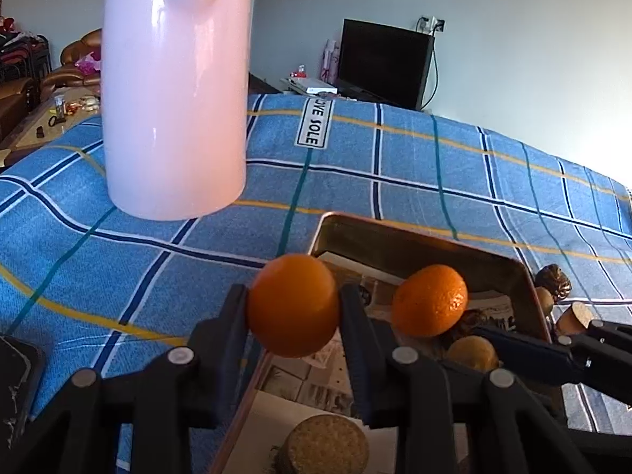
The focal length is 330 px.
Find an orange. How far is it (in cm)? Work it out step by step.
Location: (291, 309)
Endpoints: (247, 305), (338, 305)
Apparent size = 338 − 247 = 91 px
Physical size ≈ 3.1 cm
Distance = focal length × physical size / apparent size = 330 × 3.1 / 91 = 11.2 cm
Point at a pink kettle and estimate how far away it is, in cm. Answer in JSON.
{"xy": [178, 5], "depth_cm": 17.5}
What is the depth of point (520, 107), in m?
1.14
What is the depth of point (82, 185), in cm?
26.1
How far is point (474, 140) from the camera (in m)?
0.39
